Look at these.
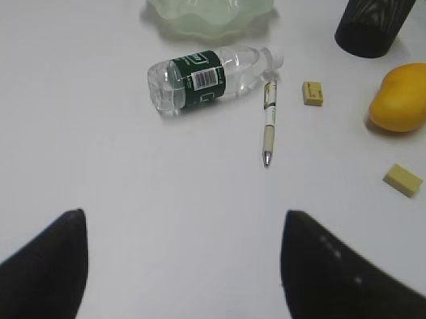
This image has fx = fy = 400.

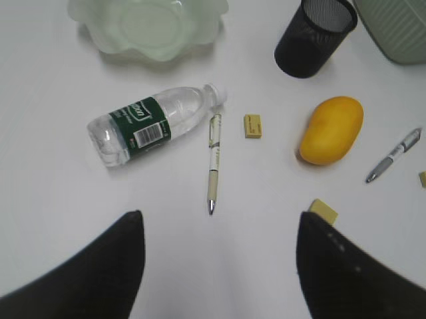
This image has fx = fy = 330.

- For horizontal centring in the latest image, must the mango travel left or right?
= left
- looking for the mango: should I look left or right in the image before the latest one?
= right
